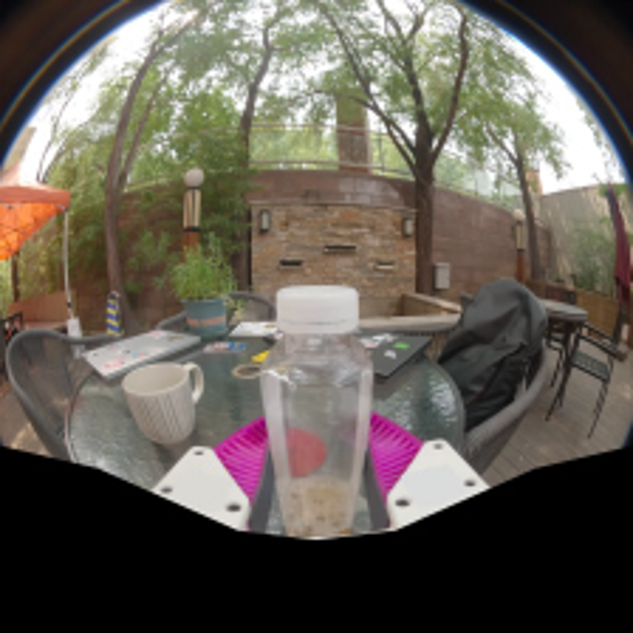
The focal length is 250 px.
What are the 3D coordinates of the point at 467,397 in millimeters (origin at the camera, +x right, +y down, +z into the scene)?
(346, 189, 471)

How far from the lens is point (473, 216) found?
12.586 feet

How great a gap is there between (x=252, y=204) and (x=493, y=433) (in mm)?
3646

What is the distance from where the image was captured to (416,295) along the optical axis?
3.463m

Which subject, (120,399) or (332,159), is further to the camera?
(332,159)

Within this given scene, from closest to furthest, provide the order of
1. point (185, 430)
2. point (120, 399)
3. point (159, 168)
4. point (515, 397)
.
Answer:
point (185, 430)
point (120, 399)
point (515, 397)
point (159, 168)

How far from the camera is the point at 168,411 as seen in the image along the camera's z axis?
216mm

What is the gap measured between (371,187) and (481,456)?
397.4cm

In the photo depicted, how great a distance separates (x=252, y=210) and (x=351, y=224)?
1.467 m

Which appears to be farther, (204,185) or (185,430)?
(204,185)

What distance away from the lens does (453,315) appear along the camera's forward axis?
2.391 metres

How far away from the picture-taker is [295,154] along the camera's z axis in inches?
127.92

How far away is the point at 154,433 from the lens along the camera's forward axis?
8.42 inches

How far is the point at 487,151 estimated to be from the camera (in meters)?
3.372

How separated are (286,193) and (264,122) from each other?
141.5 centimetres

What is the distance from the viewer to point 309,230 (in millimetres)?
3420

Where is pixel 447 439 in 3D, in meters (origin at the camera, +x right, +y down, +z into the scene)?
(0.161, 0.155, 0.247)

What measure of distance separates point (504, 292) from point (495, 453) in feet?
1.340

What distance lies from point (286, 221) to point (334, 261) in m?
0.909

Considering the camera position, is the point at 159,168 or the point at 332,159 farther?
the point at 332,159

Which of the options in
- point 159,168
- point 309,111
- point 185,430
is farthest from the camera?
point 309,111

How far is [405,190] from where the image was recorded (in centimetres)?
358.9

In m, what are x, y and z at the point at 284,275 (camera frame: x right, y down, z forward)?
(-0.488, -0.567, 3.484)
